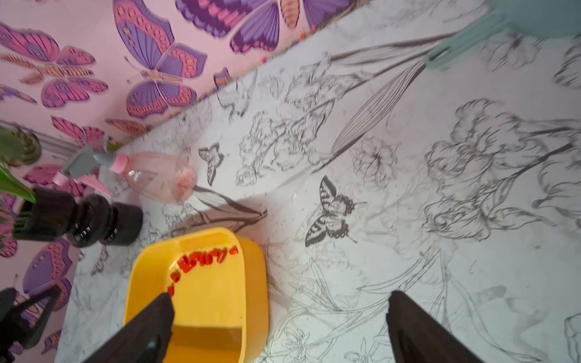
Question: I want to know how far the point at (203, 41) is from the camera. Answer in mm. A rough figure will do. Reply in plain English.
Answer: 426 mm or so.

Question: the depth at the point at (382, 298) (mm)? A rough figure will do. Reply in plain English.
Answer: It's 245 mm away.

Question: Find the depth of the point at (78, 358). Answer in mm. A rough figure will do. Reply in plain English.
Answer: Depth: 496 mm.

Question: please estimate depth for the point at (449, 115)
Answer in mm. A rough figure will do. Reply in plain English.
Answer: Maybe 259 mm.

Question: How much is the distance from the point at (318, 161) to the point at (203, 41) (mm)? A rough figure will do. Reply in plain English.
Answer: About 325 mm, straight-line.

Question: Between the point at (318, 161) and the point at (49, 159), which is further from where the shot was taken? Reply in plain English.
Answer: The point at (49, 159) lies farther out.

Question: How far off is the point at (83, 88) from whoever took this picture (mm)? A rough figure will do. Reply in plain English.
Answer: I'd say 500 mm.

